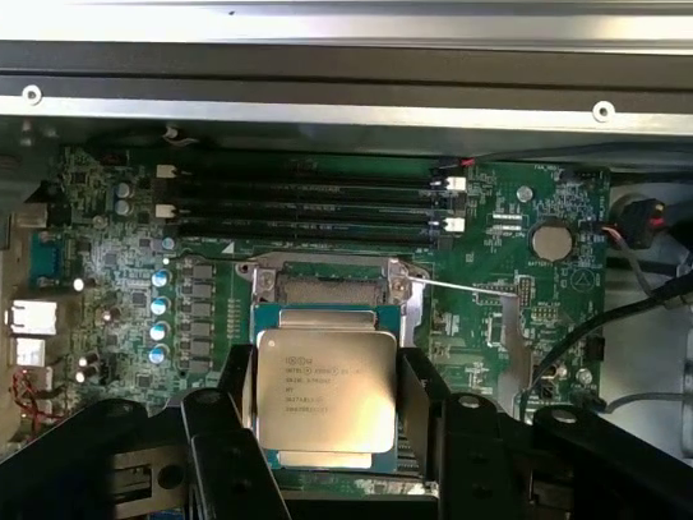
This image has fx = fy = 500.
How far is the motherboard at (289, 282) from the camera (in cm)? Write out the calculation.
True size ≈ 31.0 cm
Opposite edges: (31, 274), (602, 293)
Apparent size = √((602 - 31)² + (293 - 274)²) = 571 px
Distance = focal length × true size / apparent size = 500 × 31.0 / 571 = 27.1 cm
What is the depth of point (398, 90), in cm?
11.9
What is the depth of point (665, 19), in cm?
28.4
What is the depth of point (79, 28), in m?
0.306
